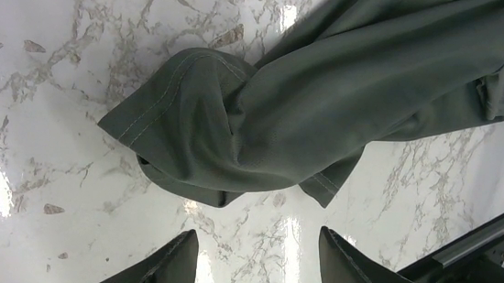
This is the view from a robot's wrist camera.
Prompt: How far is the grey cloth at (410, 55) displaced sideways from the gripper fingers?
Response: Right 4.5 in.

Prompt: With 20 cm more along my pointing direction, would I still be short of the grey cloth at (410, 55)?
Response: No.

